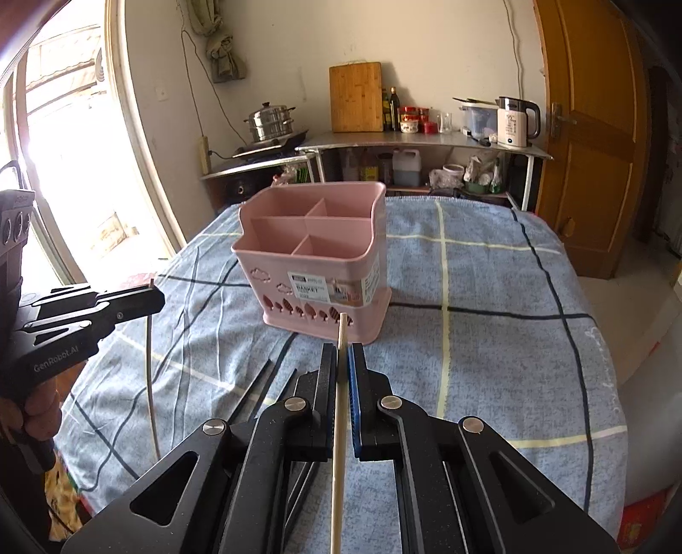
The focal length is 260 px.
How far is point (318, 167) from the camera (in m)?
1.174
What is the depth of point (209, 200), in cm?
140.7
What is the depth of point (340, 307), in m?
0.250
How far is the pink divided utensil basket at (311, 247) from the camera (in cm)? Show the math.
Physical span ≈ 17.1 cm
Opposite edges: (307, 184), (315, 336)
Span in the image = √((315 - 307)² + (336 - 184)²) = 152 px
Depth = focal length · physical span / span in the image = 260 · 17.1 / 152 = 29.2 cm
